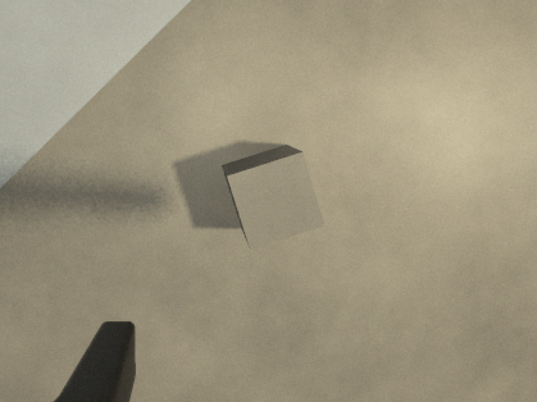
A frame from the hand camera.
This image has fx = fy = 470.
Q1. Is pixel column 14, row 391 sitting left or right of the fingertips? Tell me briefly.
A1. Confirmed: left.

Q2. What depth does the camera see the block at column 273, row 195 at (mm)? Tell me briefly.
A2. Roughly 210 millimeters from the viewpoint.

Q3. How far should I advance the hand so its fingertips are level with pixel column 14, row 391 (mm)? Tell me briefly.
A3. It's 142 millimeters.

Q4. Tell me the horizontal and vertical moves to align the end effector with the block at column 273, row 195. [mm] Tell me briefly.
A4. Just 1 millimeter left and 14 millimeters up.

